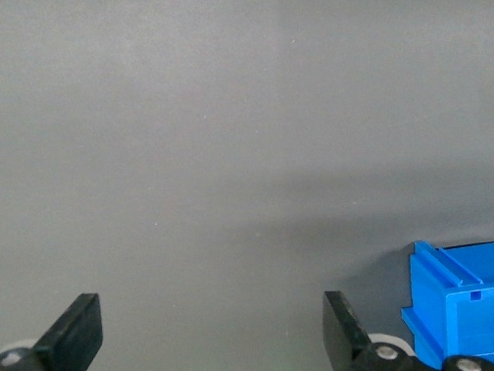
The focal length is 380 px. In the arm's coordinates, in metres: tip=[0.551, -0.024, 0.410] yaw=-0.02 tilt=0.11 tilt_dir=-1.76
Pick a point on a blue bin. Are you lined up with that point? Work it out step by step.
Blue bin: pixel (479, 294)
Spot straight below the gripper: (235, 162)
Error right in the image: about 0.296 m
Error up in the image: about -0.142 m
Image right, in the arm's axes = (cos(yaw), sin(yaw)) = (cos(-0.02), sin(-0.02)) = (1.000, -0.020)
Image up, in the arm's axes = (-sin(yaw), cos(yaw)) = (0.020, 1.000)
Move = error right * image right + error up * image up = 0.296 * (1.000, -0.020) + (-0.142) * (0.020, 1.000) = (0.293, -0.148) m
New position = tip + move = (0.551, -0.024) + (0.293, -0.148) = (0.844, -0.172) m
Length of the move = sqrt(0.293^2 + (-0.148)^2) = 0.328 m
Lined up (within 0.02 m)? 0.328 >= 0.02, so no
